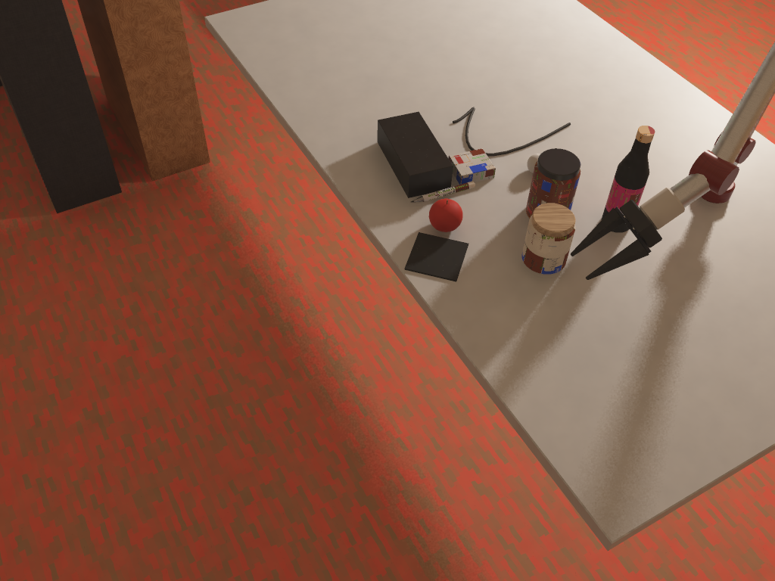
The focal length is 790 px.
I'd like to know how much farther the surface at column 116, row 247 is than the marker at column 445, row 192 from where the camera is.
1.08 meters.
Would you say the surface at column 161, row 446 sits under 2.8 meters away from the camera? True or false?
True.
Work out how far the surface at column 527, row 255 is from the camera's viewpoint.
1.49 meters.
